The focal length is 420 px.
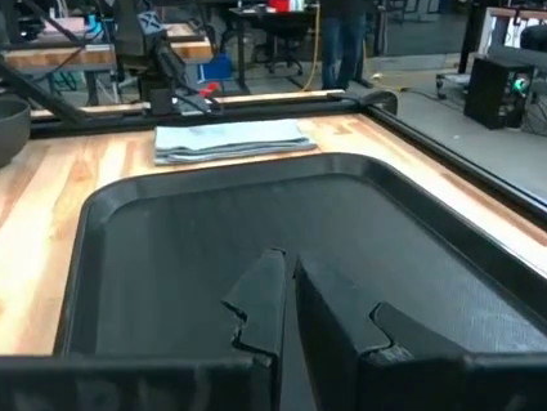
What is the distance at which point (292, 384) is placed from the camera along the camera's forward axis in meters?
0.264

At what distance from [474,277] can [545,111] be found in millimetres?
3804

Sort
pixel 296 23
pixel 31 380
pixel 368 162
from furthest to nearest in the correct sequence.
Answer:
pixel 296 23 > pixel 368 162 > pixel 31 380

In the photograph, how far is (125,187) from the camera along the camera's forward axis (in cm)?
47.6

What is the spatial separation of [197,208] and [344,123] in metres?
0.376

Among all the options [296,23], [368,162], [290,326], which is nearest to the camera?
[290,326]

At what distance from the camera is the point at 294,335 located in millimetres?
299

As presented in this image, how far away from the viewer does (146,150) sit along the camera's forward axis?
0.627m

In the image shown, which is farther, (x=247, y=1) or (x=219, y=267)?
(x=247, y=1)

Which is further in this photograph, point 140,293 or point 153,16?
point 153,16

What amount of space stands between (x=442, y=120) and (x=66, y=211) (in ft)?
12.262

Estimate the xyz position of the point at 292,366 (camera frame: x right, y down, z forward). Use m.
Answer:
(0.012, 0.105, 0.275)

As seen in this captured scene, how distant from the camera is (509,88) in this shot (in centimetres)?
330.1

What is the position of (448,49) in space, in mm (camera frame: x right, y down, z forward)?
(2073, -1850, 5002)

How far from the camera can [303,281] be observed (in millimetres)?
90

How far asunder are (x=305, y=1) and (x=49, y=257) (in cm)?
373.5

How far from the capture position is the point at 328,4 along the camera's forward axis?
3194 mm

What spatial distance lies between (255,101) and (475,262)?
54.7cm

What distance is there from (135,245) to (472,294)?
30.2 cm

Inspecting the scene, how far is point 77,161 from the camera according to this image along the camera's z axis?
59.2 centimetres

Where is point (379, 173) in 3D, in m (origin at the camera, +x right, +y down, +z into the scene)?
(0.127, -0.039, 0.511)

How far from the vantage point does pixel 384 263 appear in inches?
14.79
